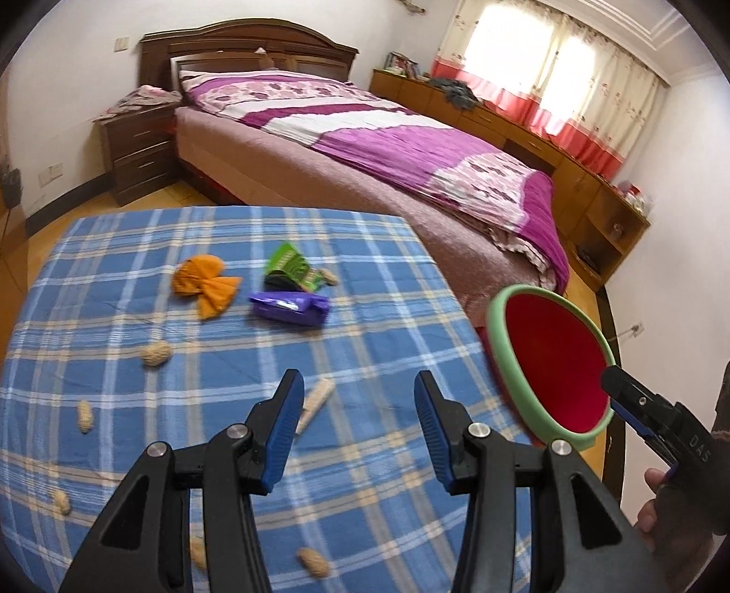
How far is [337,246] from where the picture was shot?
0.365m

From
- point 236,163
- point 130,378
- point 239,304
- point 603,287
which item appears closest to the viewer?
point 130,378

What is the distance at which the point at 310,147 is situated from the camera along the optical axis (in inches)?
34.51

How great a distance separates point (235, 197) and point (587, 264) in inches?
104.24

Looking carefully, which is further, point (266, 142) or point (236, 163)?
point (236, 163)

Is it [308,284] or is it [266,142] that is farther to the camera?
[266,142]

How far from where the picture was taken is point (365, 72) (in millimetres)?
2531

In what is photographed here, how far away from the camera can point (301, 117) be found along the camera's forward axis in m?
1.039

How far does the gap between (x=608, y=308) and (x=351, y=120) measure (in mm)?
2130

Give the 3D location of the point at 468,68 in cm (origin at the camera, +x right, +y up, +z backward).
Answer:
(118.4, 262.1, -232.7)

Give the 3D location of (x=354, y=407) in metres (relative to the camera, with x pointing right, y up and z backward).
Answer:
(-0.009, -0.091, -0.222)

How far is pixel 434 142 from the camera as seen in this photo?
122.9 centimetres

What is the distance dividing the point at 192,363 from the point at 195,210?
0.801 feet

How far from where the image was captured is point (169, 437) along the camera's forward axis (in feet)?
0.514

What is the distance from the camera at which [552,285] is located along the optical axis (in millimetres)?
647

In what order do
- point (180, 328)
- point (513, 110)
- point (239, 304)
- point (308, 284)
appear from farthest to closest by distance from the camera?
point (513, 110) > point (308, 284) > point (239, 304) > point (180, 328)

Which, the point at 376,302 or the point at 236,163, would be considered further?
the point at 236,163

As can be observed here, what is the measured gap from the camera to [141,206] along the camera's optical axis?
1147mm

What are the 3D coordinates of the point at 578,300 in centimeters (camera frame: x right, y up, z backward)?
(153.6, -1.9, -164.2)

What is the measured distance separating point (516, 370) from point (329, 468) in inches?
7.95

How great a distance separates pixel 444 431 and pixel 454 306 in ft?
0.930

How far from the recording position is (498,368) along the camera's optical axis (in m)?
0.272

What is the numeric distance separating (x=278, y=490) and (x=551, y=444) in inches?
6.95
